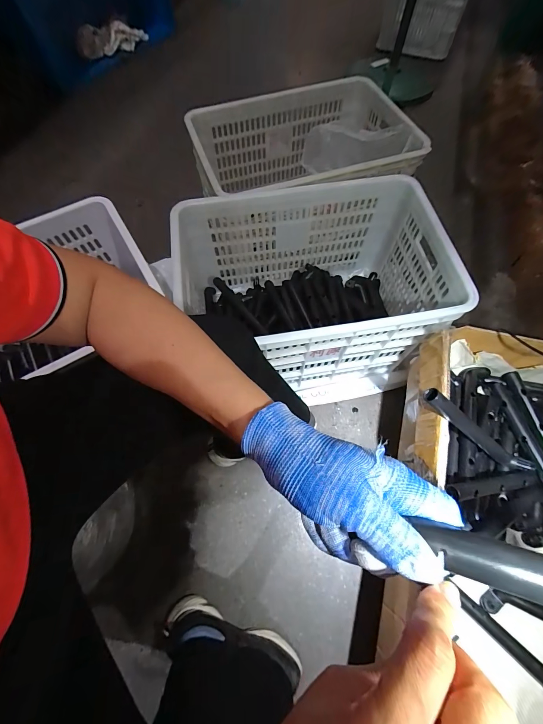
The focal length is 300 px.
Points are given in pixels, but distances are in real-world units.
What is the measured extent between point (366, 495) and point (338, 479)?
0.63 inches

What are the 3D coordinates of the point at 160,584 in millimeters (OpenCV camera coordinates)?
(-230, 460, 619)

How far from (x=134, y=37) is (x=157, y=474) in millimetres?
2110

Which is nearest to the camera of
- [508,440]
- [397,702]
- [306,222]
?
[397,702]

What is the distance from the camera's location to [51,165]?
3.714 ft

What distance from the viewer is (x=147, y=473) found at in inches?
27.33

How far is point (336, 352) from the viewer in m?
0.636

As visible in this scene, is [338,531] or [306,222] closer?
[338,531]

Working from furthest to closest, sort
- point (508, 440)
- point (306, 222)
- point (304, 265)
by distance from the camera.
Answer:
point (304, 265), point (306, 222), point (508, 440)

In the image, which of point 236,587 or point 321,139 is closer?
point 236,587

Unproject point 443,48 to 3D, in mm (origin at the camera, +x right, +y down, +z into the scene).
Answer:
(842, -1539, 1469)

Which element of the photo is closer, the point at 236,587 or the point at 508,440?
the point at 508,440

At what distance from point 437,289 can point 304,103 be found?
677 mm

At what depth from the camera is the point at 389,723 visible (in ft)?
0.344

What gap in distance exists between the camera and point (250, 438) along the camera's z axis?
0.638 feet

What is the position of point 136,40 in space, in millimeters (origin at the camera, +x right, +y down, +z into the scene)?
(-687, -1633, 1522)

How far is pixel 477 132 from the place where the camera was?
3.979 feet

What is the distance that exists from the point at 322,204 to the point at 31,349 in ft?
2.494

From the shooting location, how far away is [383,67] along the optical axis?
1407mm

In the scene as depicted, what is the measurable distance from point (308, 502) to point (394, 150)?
0.909 metres

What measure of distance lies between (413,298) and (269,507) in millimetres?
603

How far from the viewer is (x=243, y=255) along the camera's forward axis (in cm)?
81.2

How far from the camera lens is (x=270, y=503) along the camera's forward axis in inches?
27.17
